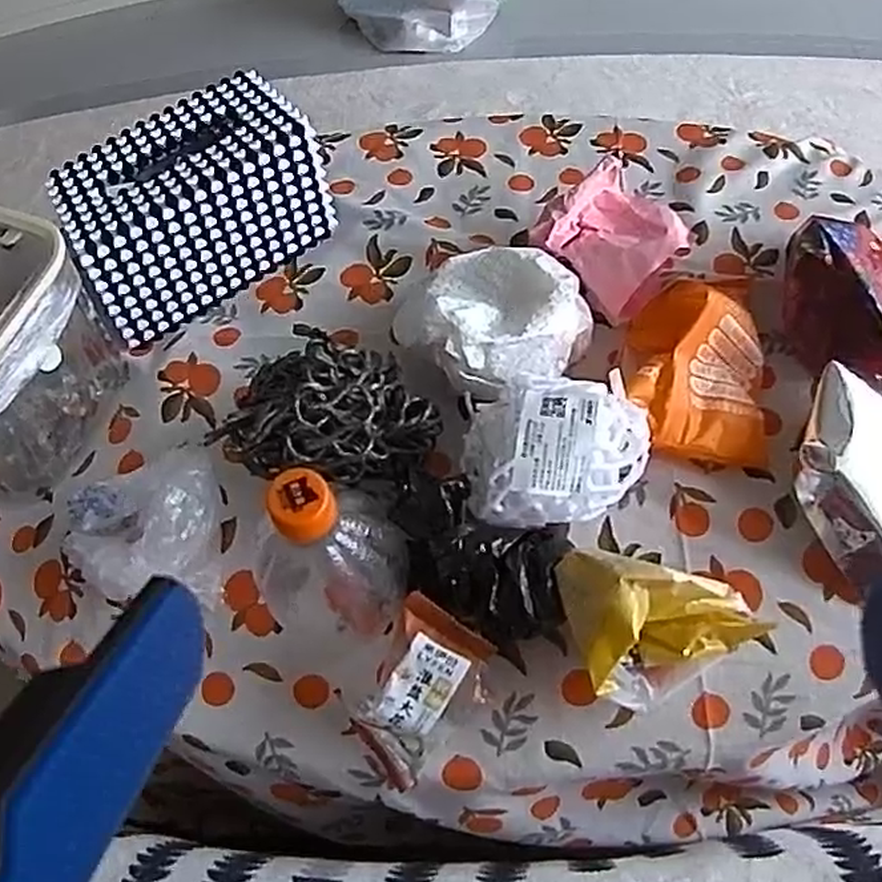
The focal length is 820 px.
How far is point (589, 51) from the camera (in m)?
1.486
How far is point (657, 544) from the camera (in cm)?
45.6
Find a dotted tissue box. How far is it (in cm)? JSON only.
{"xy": [194, 205], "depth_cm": 51.4}
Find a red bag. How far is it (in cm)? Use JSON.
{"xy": [866, 298], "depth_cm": 47.1}
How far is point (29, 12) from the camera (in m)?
1.752
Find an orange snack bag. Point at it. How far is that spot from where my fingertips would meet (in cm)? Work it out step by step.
Where the fingertips would meet: at (529, 569), depth ≈ 13.1 cm
Orange snack bag: at (700, 371), depth ≈ 48.1 cm
Forward = object depth - fingertip depth = 48.1 - 13.1 = 35.0 cm
Right of the fingertips ≈ 10.1 cm
Down from the fingertips ≈ -2.6 cm
Straight-line distance = √(forward² + right² + down²) = √(35.0² + 10.1² + (-2.6)²) = 36.5 cm
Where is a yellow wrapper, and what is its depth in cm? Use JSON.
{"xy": [653, 617], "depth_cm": 38.5}
